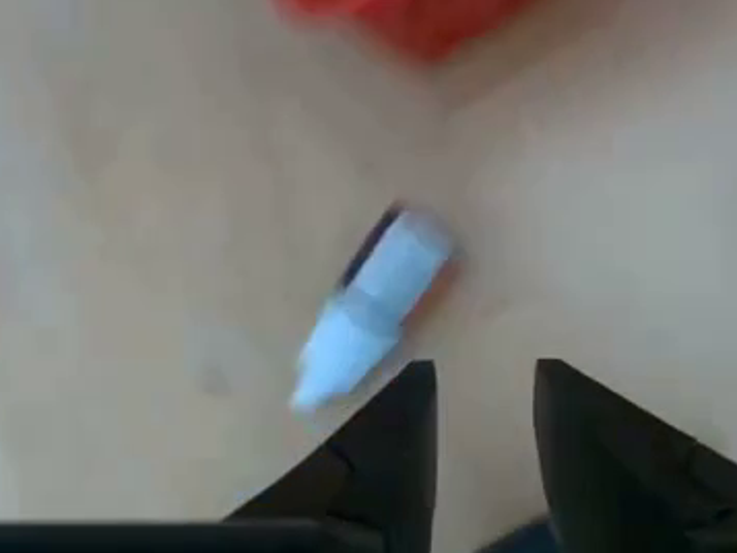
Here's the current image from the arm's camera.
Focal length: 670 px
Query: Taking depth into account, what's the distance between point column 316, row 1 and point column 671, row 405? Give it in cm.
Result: 11
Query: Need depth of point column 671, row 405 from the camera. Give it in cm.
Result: 14
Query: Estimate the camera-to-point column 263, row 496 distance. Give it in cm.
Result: 6
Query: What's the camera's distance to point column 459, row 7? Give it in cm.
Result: 13
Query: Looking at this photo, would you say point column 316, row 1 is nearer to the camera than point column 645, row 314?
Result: yes
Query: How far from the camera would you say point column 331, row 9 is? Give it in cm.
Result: 11
